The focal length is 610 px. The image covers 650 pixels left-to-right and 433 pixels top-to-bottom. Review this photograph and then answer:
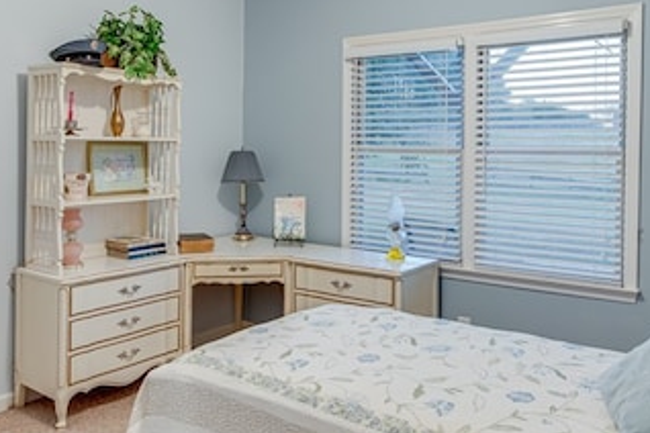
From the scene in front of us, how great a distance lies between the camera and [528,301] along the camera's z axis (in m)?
3.36

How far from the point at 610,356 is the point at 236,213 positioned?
2.98 meters

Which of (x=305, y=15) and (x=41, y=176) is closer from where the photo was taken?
(x=41, y=176)

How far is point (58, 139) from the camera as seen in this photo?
3.11 metres

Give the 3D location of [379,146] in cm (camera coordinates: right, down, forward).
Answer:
(35, -46, 390)

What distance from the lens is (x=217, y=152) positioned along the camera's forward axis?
14.3 ft

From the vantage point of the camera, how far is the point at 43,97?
322cm

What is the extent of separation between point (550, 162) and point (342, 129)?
137 cm

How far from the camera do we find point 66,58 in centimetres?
321

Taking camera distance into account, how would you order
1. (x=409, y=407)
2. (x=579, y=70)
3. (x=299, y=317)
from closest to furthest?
(x=409, y=407) → (x=299, y=317) → (x=579, y=70)

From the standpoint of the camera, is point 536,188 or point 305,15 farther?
point 305,15

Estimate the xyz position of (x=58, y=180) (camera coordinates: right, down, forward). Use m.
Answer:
(-1.34, -0.19, 3.14)

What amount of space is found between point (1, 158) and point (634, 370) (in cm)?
308

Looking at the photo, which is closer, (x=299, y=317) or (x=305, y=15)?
(x=299, y=317)

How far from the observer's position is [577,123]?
3.11m

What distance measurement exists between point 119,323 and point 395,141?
1897 millimetres

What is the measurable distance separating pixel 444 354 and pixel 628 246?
4.77 ft

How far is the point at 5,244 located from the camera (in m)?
3.33

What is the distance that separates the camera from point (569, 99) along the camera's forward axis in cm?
313

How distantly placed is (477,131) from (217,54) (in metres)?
1.93

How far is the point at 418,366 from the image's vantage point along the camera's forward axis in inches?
78.7

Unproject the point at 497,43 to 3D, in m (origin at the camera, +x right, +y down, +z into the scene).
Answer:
(0.97, -0.97, 3.31)

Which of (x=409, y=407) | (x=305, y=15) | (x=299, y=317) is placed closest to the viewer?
(x=409, y=407)
